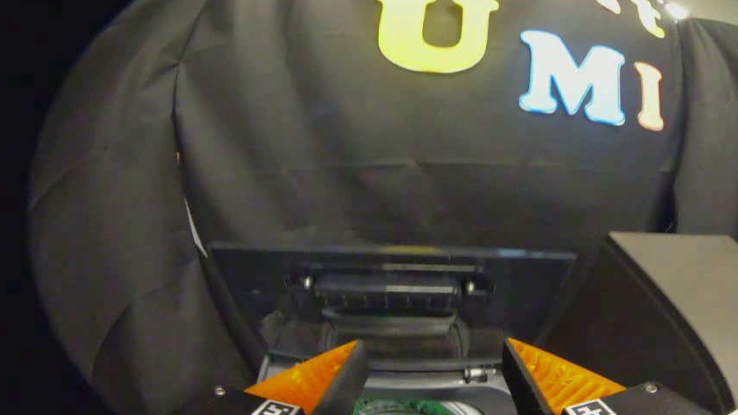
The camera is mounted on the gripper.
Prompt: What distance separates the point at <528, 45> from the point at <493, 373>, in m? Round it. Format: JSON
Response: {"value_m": 0.85}

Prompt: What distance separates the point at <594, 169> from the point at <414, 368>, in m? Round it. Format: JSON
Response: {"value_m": 0.80}

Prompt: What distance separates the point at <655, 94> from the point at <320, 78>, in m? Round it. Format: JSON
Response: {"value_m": 1.05}

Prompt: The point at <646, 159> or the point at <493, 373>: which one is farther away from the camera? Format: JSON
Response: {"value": "point at <646, 159>"}

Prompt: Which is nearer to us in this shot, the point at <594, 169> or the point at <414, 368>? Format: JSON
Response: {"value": "point at <414, 368>"}

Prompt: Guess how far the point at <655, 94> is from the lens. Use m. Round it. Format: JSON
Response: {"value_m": 0.50}

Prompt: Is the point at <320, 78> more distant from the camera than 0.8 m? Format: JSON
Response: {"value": false}

